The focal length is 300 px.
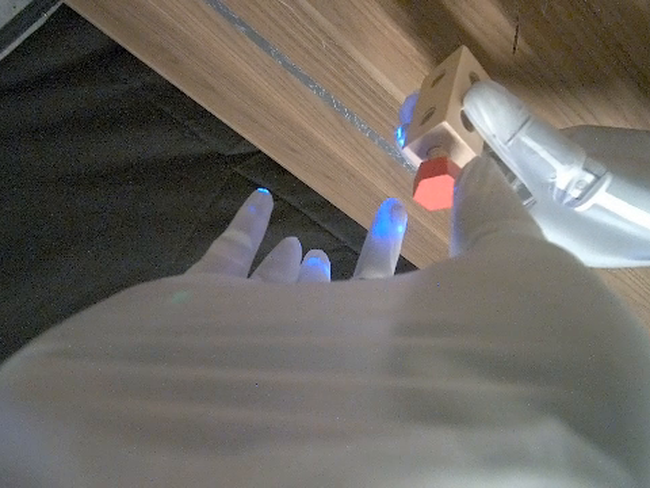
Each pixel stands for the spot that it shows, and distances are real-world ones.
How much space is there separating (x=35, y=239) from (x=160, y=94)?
305mm

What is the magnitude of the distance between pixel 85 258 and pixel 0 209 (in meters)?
0.131

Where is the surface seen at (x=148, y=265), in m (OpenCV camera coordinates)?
(-0.313, 0.035, 0.538)

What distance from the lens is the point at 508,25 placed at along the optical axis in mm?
231

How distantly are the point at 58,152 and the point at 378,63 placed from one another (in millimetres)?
534

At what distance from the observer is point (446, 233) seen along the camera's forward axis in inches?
21.17

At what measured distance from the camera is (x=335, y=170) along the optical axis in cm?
53.9

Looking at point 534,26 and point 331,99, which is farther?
point 331,99

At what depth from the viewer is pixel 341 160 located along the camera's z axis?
1.650ft

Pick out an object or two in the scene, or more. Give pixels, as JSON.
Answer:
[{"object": "block", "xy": [448, 92]}]

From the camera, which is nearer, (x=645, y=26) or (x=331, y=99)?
(x=645, y=26)

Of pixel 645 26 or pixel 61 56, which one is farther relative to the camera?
pixel 61 56

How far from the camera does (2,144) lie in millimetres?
487

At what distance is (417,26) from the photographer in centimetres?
26.6

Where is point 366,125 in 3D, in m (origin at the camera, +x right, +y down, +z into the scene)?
(0.055, -0.145, 0.404)

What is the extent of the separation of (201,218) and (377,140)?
1.168 feet

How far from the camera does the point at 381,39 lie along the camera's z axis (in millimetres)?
293

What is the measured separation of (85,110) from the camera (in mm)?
529
